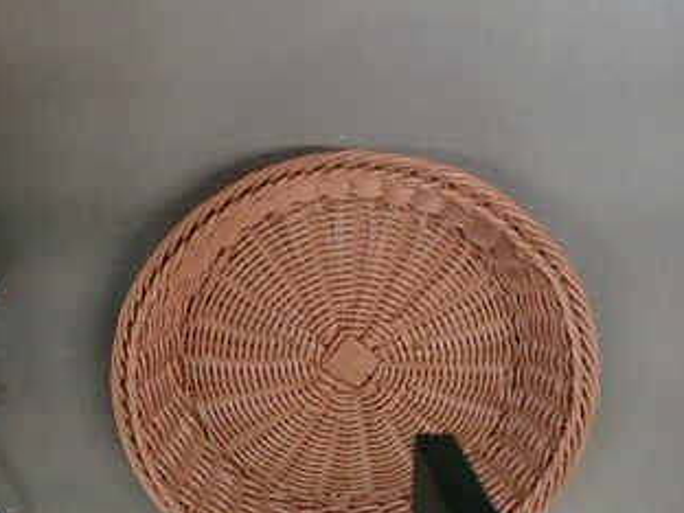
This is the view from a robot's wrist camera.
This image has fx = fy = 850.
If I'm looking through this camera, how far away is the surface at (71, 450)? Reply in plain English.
I'd estimate 0.586m.
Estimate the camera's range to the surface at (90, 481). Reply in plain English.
I'd estimate 0.595m.
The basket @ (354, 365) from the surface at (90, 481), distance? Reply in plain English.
They're about 0.202m apart.
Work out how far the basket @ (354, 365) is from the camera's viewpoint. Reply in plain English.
It's about 0.565m away.
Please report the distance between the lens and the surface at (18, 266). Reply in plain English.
I'd estimate 0.539m.
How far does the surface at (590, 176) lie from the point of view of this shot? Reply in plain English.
Close to 0.549m.
